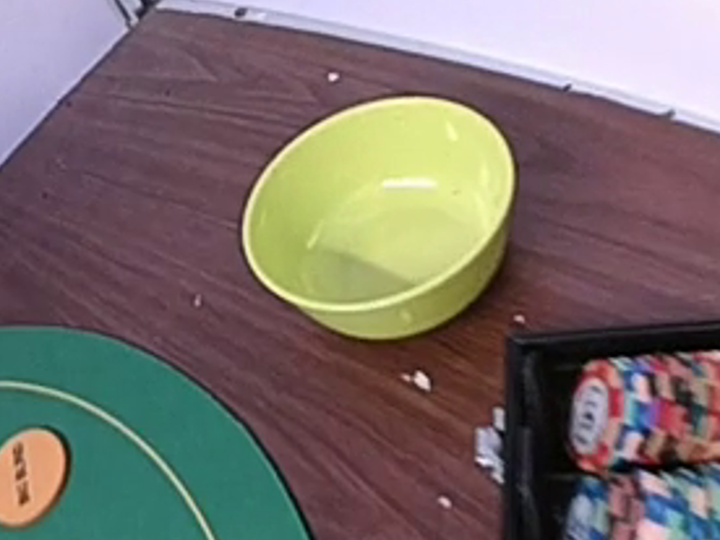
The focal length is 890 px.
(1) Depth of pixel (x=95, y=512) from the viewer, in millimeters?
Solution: 365 millimeters
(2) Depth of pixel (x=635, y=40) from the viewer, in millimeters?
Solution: 408 millimeters
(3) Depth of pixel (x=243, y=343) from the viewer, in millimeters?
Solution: 400 millimeters
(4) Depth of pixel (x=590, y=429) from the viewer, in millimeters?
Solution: 291 millimeters
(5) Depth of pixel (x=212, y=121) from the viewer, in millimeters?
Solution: 510 millimeters
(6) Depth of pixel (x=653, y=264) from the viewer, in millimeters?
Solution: 356 millimeters
